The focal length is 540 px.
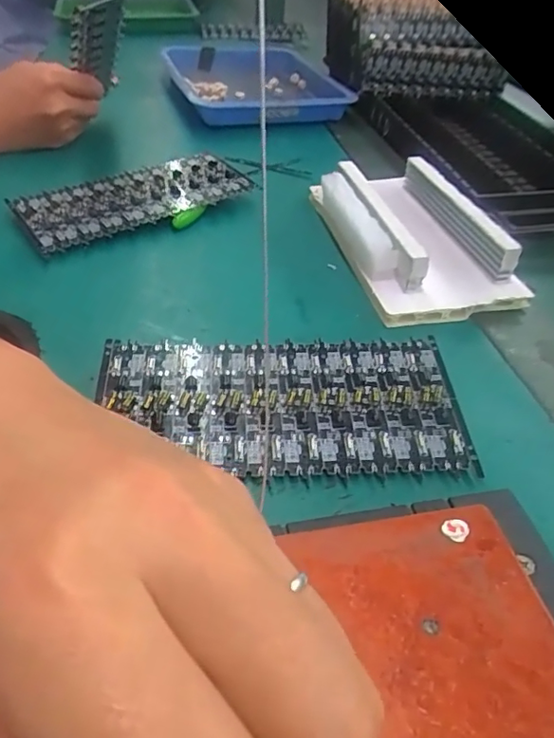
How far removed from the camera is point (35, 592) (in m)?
0.078

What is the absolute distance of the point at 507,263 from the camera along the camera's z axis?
32.0 centimetres

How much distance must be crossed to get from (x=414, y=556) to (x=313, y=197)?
31.9cm

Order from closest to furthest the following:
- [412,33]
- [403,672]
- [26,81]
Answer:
1. [403,672]
2. [26,81]
3. [412,33]

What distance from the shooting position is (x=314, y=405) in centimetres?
24.8

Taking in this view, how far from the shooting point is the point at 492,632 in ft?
0.486

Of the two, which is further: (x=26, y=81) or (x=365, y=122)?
(x=365, y=122)

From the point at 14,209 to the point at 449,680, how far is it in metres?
0.378

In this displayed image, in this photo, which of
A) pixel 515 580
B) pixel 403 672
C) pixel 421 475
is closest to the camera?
pixel 403 672

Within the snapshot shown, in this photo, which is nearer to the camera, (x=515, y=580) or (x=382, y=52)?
(x=515, y=580)

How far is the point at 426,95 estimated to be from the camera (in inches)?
22.30

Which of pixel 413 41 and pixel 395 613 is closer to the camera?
pixel 395 613

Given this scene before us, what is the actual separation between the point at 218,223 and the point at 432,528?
11.11 inches

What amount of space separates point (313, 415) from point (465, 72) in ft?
1.574

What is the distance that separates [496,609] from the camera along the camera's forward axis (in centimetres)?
15.3

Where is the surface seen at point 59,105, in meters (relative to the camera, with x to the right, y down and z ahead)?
(-0.181, -0.219, 0.452)

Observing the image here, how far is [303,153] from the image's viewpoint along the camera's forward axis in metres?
0.495

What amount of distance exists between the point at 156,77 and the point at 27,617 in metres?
0.667

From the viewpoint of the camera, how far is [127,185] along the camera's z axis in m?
0.403

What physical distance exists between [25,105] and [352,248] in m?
0.309

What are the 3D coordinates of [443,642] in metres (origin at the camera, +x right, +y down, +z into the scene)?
(0.044, 0.073, 0.145)

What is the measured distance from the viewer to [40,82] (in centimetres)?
44.8

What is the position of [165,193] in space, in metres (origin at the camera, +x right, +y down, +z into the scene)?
(-0.081, -0.128, 0.396)
